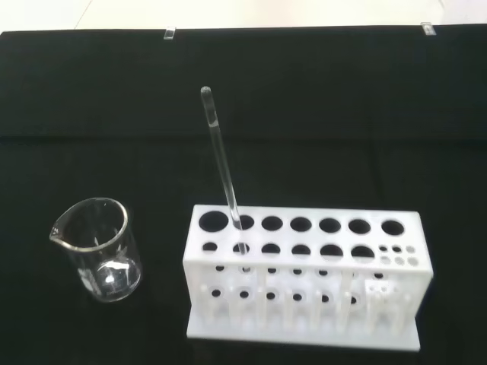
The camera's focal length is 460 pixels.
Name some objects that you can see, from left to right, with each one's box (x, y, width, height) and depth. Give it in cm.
1. clear glass beaker: [49, 198, 93, 104]; 50.1 cm
2. white test tube rack: [183, 205, 250, 146]; 44.6 cm
3. glass stirring rod: [201, 87, 46, 168]; 35.4 cm

